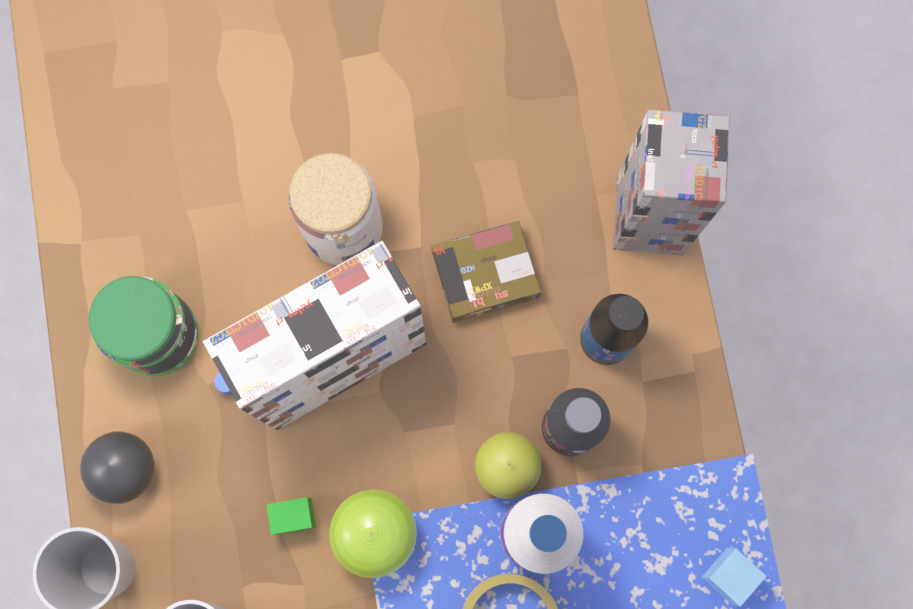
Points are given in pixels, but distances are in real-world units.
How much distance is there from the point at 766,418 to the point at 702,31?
0.683m

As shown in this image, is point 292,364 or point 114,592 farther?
point 114,592

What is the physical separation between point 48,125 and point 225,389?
0.331 metres

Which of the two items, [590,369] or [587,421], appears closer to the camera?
[587,421]

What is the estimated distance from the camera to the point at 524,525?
40.32 inches

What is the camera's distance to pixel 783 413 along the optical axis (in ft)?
6.655

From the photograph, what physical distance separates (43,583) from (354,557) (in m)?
0.270

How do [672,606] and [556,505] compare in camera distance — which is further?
[672,606]

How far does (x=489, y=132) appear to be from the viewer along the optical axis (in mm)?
1233

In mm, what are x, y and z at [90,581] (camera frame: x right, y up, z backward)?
(-342, -259, -1148)

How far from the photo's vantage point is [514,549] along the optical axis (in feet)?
3.398

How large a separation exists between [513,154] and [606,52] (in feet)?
0.474

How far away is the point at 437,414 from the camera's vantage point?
1.181m

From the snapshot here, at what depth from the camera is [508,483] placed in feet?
3.654

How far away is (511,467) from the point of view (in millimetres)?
1112

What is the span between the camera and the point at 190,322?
45.35 inches

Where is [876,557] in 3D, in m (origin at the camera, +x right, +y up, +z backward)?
(0.680, -0.409, -1.986)

